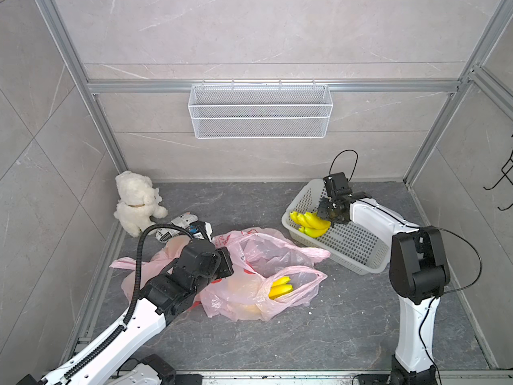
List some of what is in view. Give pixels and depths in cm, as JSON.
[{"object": "white teddy bear", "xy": [138, 207], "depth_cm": 99.7}]
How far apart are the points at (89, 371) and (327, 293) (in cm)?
67.8
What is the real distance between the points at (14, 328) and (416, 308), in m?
0.897
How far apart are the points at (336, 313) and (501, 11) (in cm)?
93.8
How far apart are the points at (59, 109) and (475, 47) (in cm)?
121.9
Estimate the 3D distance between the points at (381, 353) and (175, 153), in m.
0.974
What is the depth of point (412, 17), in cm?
80.3
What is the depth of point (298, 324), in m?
0.859
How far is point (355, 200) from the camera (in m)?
0.741
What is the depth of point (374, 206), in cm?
70.0
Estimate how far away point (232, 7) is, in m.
0.781
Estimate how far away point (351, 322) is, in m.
0.865
